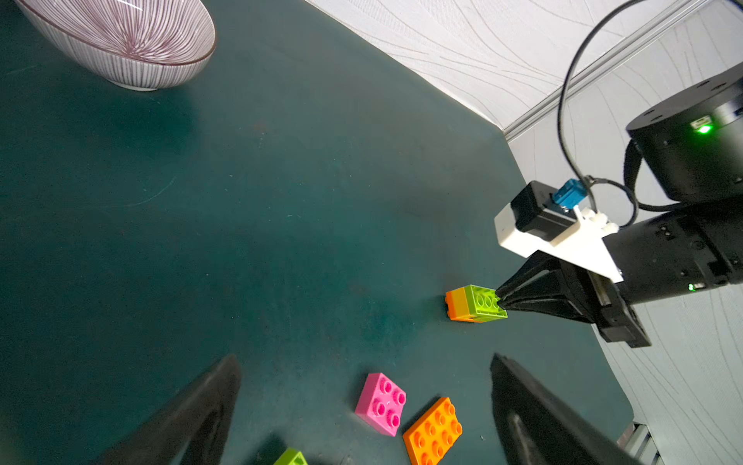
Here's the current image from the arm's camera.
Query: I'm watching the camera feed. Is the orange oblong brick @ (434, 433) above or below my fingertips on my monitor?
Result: The orange oblong brick @ (434, 433) appears below the fingertips in the picture.
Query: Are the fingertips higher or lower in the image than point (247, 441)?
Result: The fingertips are higher in the image.
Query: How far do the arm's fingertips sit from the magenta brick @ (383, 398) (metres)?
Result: 0.143m.
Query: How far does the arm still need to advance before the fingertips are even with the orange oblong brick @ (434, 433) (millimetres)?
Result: It's 65mm.
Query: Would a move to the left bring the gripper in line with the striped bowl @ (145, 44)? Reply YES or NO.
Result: YES
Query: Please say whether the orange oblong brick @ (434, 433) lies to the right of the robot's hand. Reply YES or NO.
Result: YES
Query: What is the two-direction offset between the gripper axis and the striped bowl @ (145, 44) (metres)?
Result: You'd move 0.193m left and 0.118m up.
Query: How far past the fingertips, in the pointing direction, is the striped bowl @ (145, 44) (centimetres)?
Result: 20.5cm from the fingertips.
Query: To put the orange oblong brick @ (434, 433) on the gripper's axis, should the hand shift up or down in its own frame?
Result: Shift down.
